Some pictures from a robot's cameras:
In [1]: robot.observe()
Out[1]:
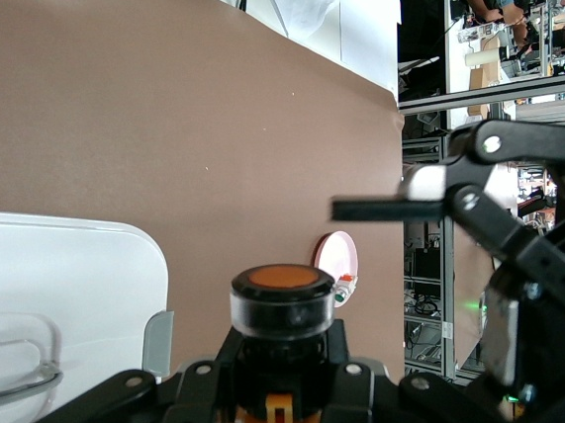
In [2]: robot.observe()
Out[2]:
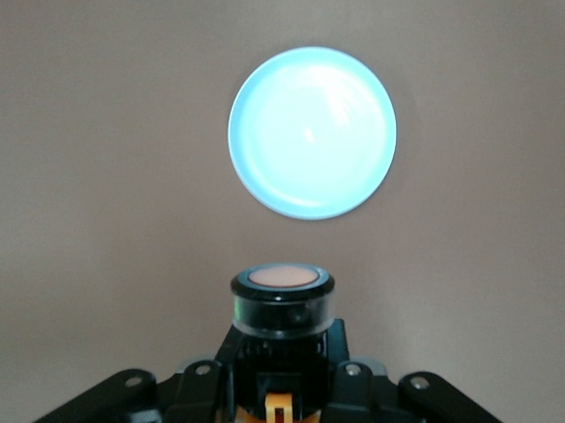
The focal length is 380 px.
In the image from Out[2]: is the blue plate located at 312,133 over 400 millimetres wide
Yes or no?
no
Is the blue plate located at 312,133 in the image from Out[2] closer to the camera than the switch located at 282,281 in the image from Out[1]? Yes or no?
no
